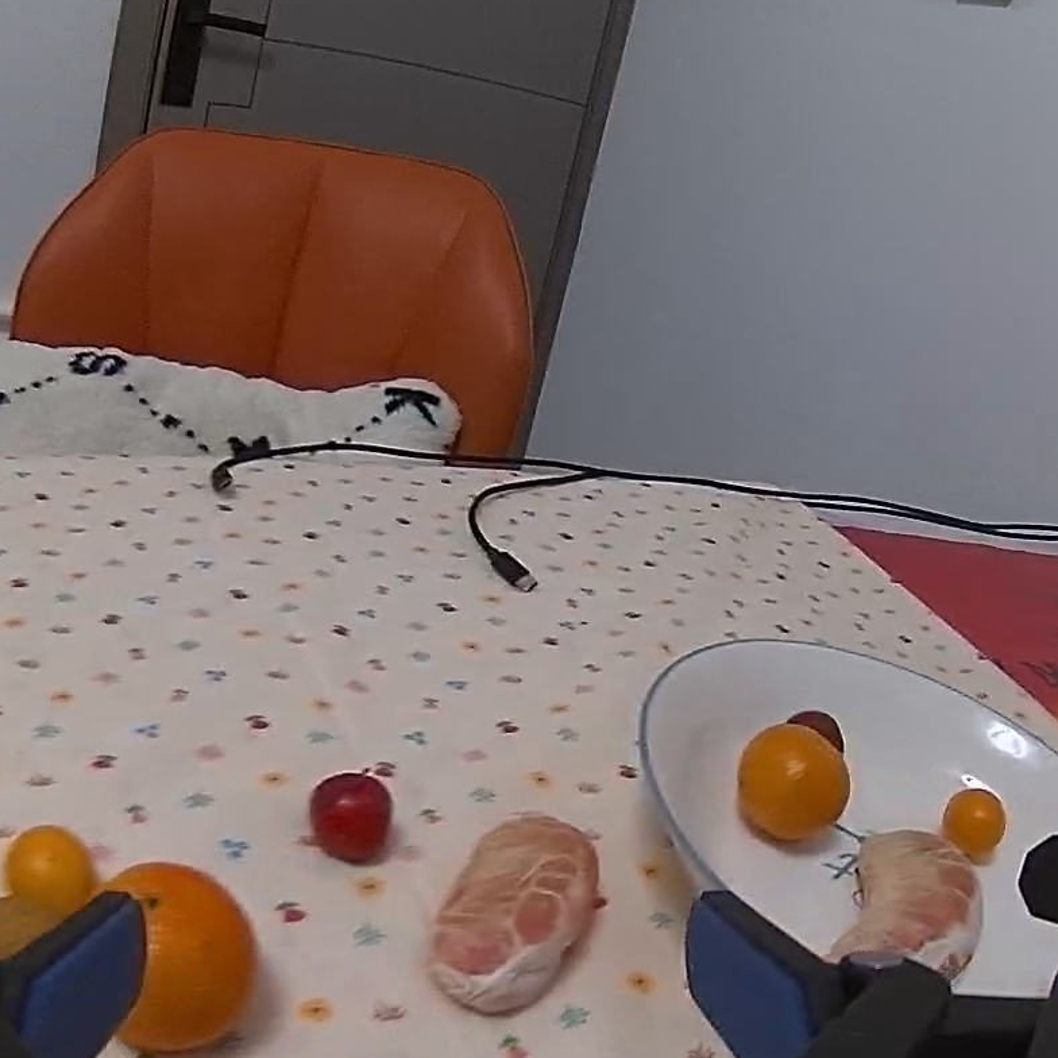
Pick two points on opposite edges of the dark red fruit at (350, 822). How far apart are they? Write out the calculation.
Real size: about 2.5 cm
Endpoints: (350, 773), (350, 861)
Apparent size = 861 - 773 = 88 px
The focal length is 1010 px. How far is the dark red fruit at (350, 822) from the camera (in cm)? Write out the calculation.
Depth = focal length * real size / apparent size = 1010 * 2.5 / 88 = 28.7 cm
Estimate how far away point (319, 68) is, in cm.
146.8
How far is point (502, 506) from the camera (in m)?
0.55
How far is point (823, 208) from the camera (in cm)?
121.2
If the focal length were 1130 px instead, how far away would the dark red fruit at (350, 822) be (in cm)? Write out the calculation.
Depth = focal length * real size / apparent size = 1130 * 2.5 / 88 = 32.1 cm
